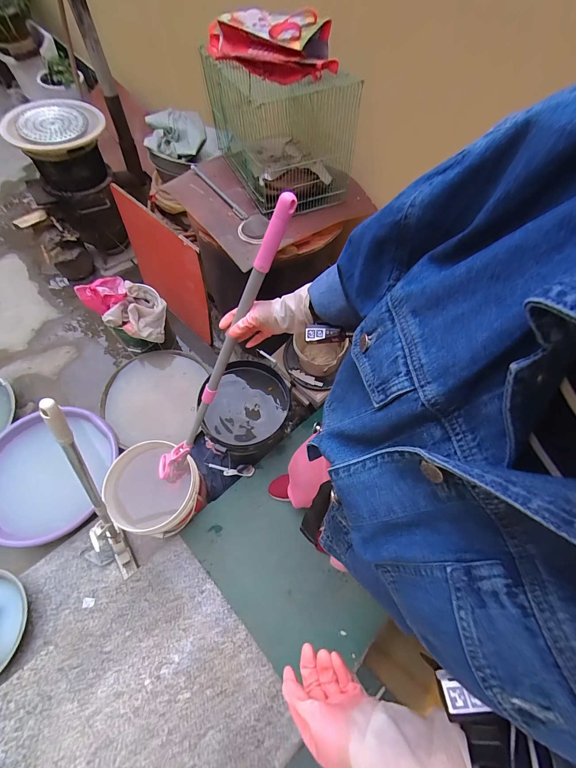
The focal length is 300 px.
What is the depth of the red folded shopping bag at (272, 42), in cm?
88.1
